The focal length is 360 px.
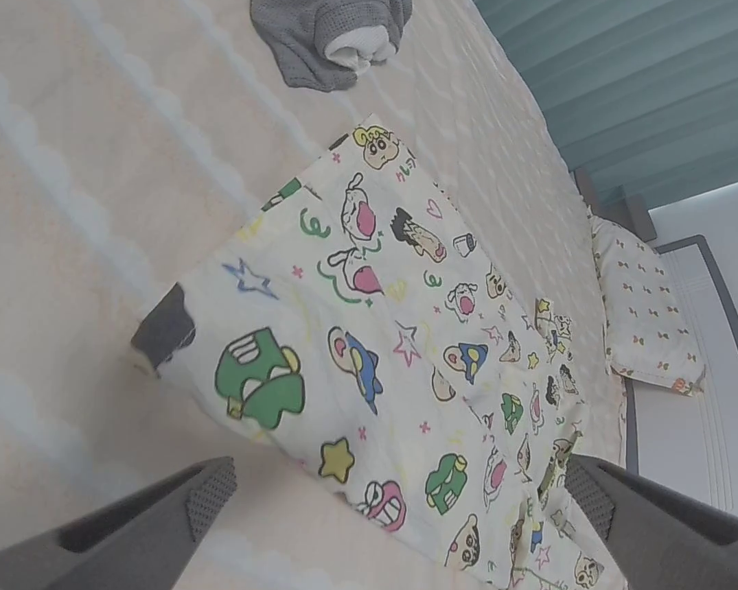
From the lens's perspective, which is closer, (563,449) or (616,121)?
(563,449)

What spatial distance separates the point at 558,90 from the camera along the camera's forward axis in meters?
1.272

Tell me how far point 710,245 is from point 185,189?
1837mm

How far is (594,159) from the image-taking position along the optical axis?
57.11 inches

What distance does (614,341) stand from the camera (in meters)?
0.879

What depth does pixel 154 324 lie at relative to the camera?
12.6 cm

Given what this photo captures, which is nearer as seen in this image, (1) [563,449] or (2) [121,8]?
(2) [121,8]

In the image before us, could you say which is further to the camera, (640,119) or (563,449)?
(640,119)

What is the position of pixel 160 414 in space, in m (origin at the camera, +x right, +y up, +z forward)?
(-0.093, -0.053, 0.143)

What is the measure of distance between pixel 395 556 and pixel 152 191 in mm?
266

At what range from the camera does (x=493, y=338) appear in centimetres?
34.8

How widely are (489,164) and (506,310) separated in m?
0.257

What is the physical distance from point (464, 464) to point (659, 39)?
1685 mm

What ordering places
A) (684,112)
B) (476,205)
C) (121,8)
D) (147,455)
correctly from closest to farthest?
(147,455), (121,8), (476,205), (684,112)

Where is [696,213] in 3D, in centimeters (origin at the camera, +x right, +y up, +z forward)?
(155.0, 38.8, 126.4)

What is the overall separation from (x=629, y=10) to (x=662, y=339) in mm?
1231

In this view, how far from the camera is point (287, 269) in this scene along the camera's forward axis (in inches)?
7.83

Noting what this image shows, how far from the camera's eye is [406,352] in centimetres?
23.4

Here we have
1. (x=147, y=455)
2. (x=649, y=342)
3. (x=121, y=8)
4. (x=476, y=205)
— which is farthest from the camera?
(x=649, y=342)

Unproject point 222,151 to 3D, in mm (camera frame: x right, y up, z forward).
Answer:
(-89, 86, 200)

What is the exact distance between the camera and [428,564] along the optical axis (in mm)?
227

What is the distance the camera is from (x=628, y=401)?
3.288 ft

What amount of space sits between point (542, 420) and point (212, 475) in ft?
1.482
